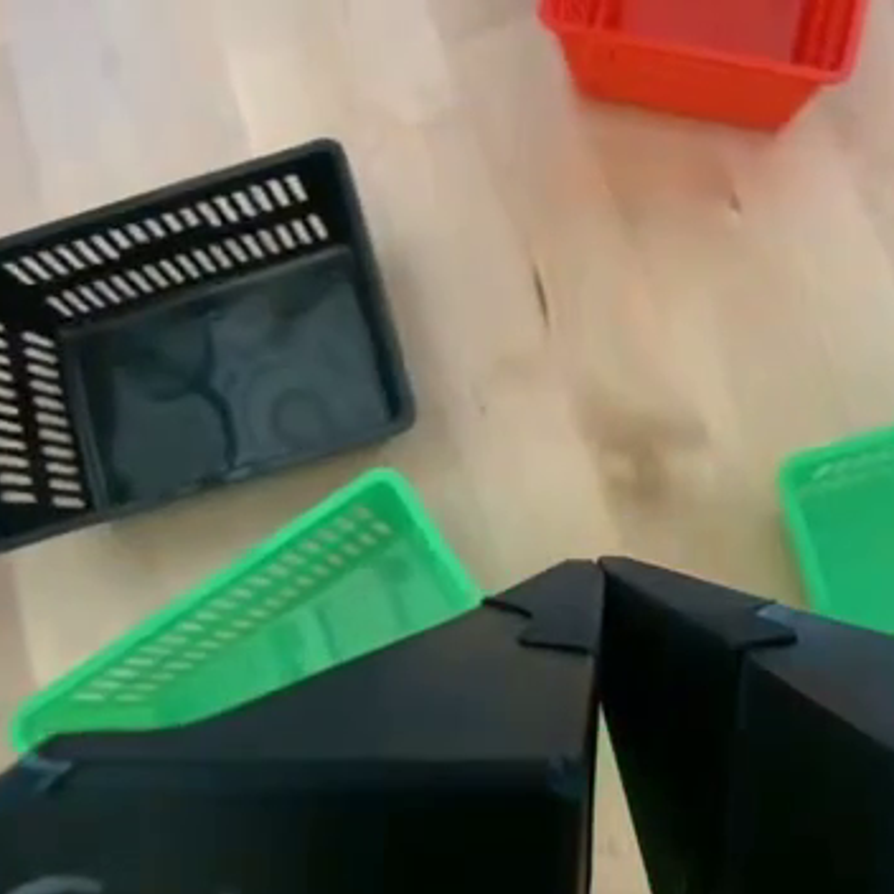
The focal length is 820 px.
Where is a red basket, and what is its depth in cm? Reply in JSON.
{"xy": [727, 62], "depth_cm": 28.3}
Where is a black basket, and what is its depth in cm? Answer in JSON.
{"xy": [176, 341], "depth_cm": 33.7}
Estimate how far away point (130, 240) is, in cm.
30.3
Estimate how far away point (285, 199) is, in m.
0.298
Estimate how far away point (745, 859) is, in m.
0.056
